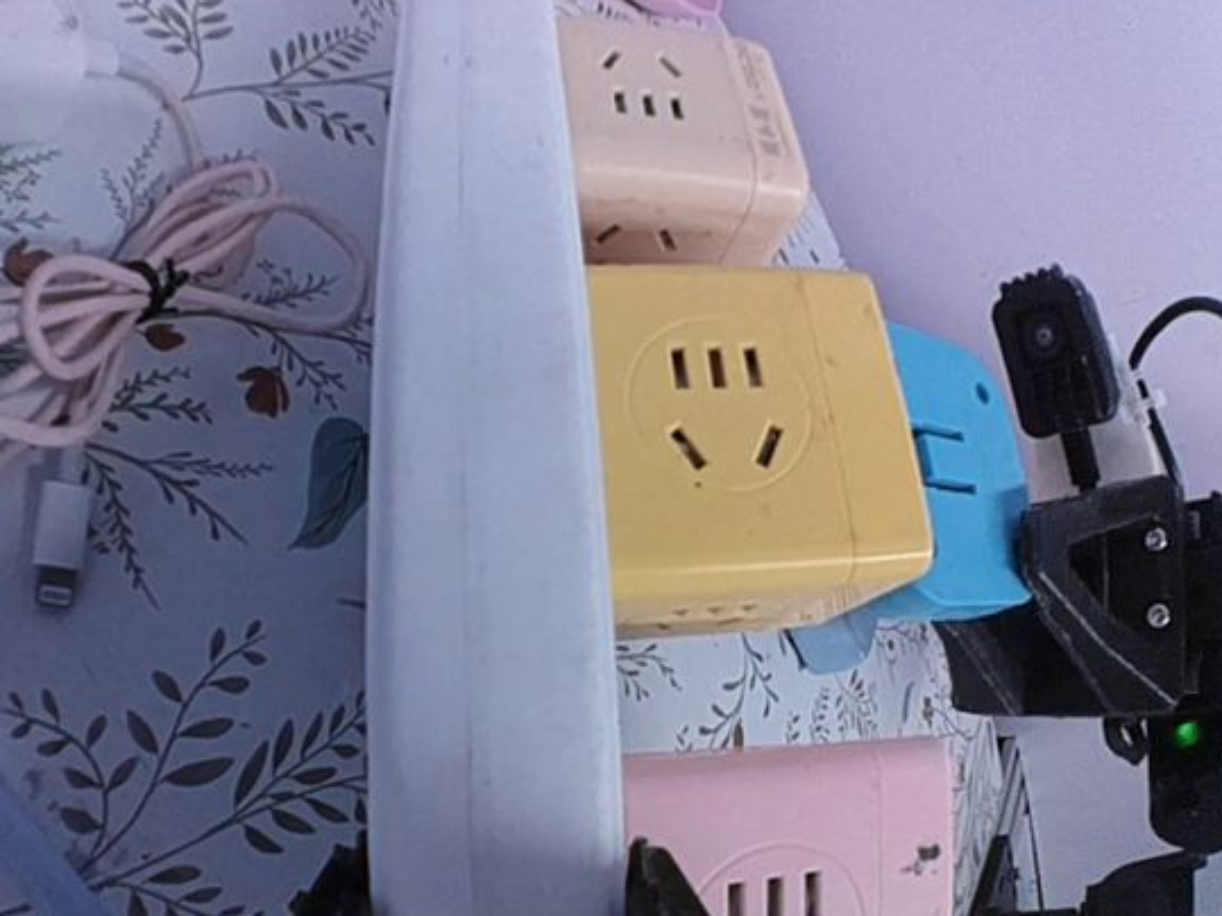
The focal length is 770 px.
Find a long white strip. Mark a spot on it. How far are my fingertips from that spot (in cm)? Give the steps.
Where the fingertips would meet: pixel (503, 886), depth ≈ 9.4 cm
Long white strip: pixel (490, 620), depth ≈ 8.8 cm
Ahead = object depth - fingertip depth = 8.8 - 9.4 = -0.6 cm
Right of the fingertips ≈ -0.2 cm
Down from the fingertips ≈ -3.8 cm
Straight-line distance = √(ahead² + right² + down²) = √((-0.6)² + (-0.2)² + (-3.8)²) = 3.9 cm
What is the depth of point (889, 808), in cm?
10.7
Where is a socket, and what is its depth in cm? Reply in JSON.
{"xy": [692, 175], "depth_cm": 14.4}
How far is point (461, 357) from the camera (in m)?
0.098
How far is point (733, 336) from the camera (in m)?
0.130
